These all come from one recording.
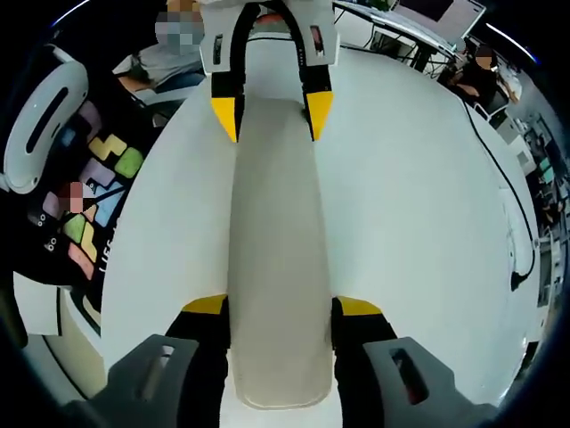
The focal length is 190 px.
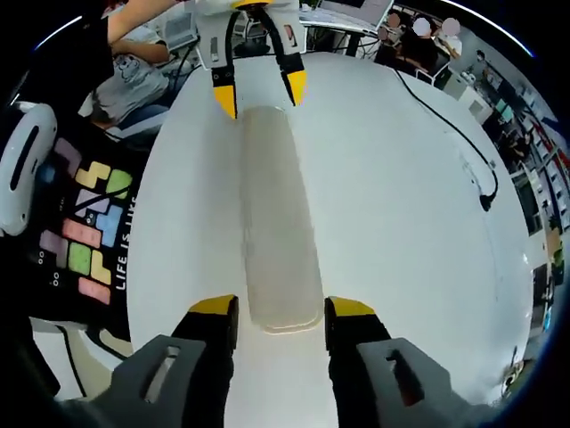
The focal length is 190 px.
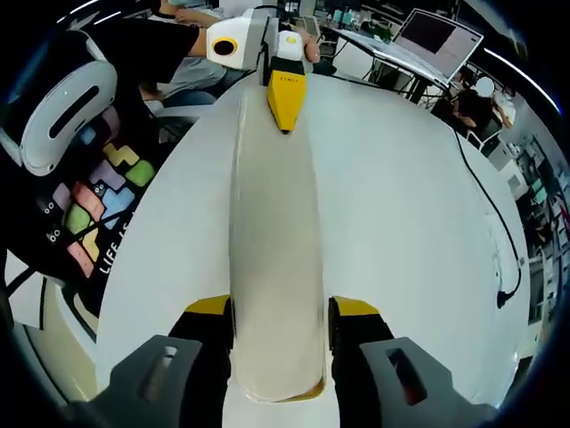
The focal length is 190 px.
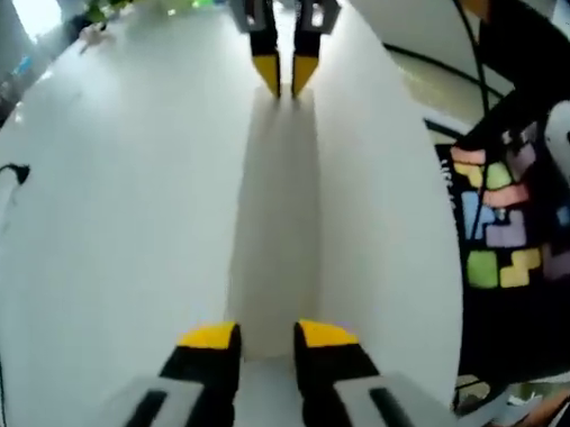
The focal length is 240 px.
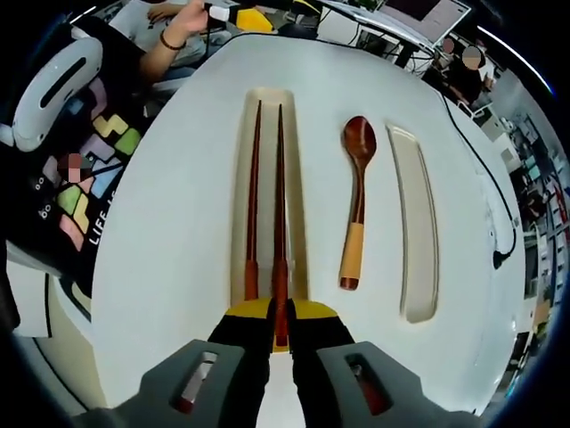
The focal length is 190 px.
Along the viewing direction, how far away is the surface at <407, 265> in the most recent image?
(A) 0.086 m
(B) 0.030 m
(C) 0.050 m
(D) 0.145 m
(D) 0.145 m
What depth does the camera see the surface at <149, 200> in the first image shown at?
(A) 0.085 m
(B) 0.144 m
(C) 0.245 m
(B) 0.144 m
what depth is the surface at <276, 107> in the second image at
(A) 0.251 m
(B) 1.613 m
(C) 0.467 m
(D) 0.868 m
(A) 0.251 m
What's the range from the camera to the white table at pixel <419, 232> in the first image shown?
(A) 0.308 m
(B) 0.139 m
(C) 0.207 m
(B) 0.139 m
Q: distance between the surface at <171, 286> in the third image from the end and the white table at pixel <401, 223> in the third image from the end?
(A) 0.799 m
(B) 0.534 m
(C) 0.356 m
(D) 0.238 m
(D) 0.238 m
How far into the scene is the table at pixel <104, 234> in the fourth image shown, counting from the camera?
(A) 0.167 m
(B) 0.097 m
(A) 0.167 m
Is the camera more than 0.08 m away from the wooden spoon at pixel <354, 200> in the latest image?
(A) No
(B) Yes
(B) Yes
